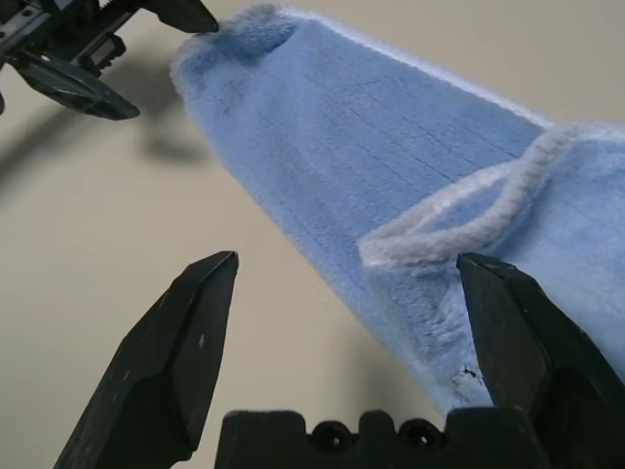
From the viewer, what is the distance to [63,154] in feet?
1.060

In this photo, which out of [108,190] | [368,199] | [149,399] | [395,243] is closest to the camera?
[149,399]

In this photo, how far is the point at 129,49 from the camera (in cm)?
37.9

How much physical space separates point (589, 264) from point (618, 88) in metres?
0.129

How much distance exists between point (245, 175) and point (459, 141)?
0.358 ft

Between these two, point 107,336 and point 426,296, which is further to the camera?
point 107,336

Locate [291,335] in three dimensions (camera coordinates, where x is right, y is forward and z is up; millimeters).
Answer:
(-9, 193, -45)

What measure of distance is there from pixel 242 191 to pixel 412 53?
0.132 meters

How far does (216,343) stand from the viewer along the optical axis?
0.357 feet

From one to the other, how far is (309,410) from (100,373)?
110 mm

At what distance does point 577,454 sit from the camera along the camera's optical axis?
0.076 meters

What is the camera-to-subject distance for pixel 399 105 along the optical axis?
222mm

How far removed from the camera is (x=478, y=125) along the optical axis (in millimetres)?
202

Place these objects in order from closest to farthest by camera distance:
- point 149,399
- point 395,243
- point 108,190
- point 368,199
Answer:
point 149,399 < point 395,243 < point 368,199 < point 108,190

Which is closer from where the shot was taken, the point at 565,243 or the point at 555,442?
the point at 555,442

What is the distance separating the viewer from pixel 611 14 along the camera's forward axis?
0.761 feet

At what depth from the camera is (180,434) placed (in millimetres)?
86

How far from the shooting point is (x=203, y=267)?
0.108 meters

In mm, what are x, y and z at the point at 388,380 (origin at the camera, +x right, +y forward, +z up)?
(30, 171, -57)

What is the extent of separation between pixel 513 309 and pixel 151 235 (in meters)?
0.209

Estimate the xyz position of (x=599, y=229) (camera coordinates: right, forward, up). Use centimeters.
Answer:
(8.7, 13.2, 0.2)

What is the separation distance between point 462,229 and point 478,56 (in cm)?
15.9
